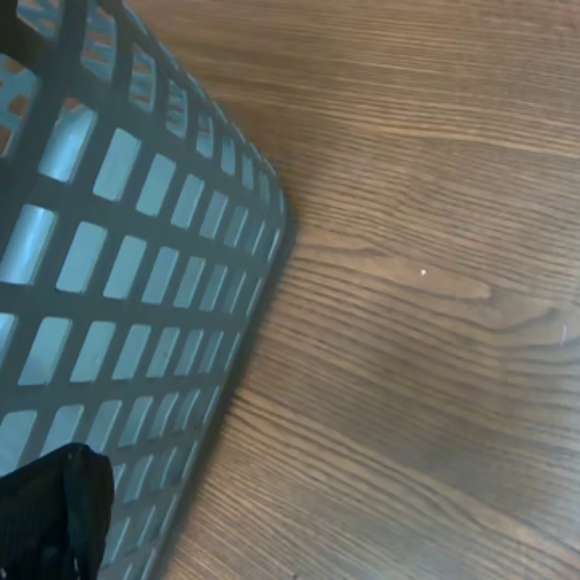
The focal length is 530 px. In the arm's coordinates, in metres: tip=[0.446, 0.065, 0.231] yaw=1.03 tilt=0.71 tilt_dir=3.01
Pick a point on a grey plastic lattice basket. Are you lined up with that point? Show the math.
Grey plastic lattice basket: at (68, 227)
Where the gripper would land if it went straight down: (477, 415)
Offset right in the picture ≈ -0.117 m
Offset up in the picture ≈ 0.069 m
Picture right, in the arm's axes = (cos(yaw), sin(yaw)) = (cos(1.03), sin(1.03)) = (0.515, 0.857)
Picture up, in the arm's axes = (-sin(yaw), cos(yaw)) = (-0.857, 0.515)
Move = offset right * picture right + offset up * picture up = -0.117 * (0.515, 0.857) + 0.069 * (-0.857, 0.515) = (-0.119, -0.065) m
New position = tip + move = (0.446, 0.065) + (-0.119, -0.065) = (0.327, 0.000) m
Length of the move = sqrt((-0.119)^2 + (-0.065)^2) = 0.136 m
Lined up (within 0.02 m)? 0.136 >= 0.02, so no
